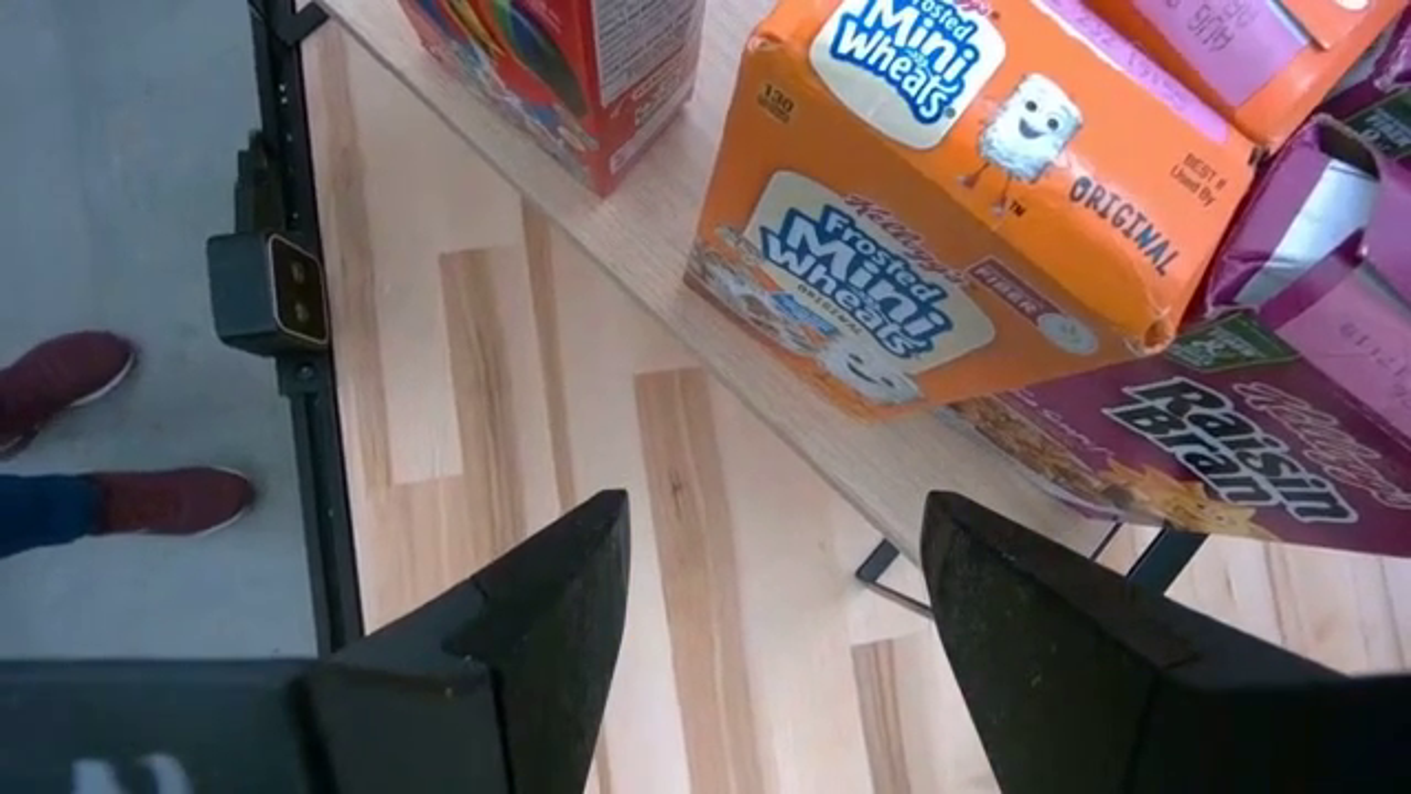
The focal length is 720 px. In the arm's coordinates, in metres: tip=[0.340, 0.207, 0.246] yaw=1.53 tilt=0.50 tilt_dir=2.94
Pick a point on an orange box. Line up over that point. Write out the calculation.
Orange box: pixel (949, 186)
Spot straight below the gripper: (693, 506)
Error right in the image ~ 0.020 m
Error up in the image ~ 0.046 m
Image right, in the arm's axes = (cos(yaw), sin(yaw)) = (cos(1.53), sin(1.53)) = (0.041, 0.999)
Image up, in the arm's axes = (-sin(yaw), cos(yaw)) = (-0.999, 0.041)
Move = error right * image right + error up * image up = 0.020 * (0.041, 0.999) + 0.046 * (-0.999, 0.041) = (-0.045, 0.022) m
Target = tip + move = (0.340, 0.207) + (-0.045, 0.022) = (0.295, 0.229) m
Length of the move = sqrt((-0.045)**2 + 0.022**2) = 0.050 m
Lined up before moving (within 0.02 m)? 0.050 >= 0.02, so no
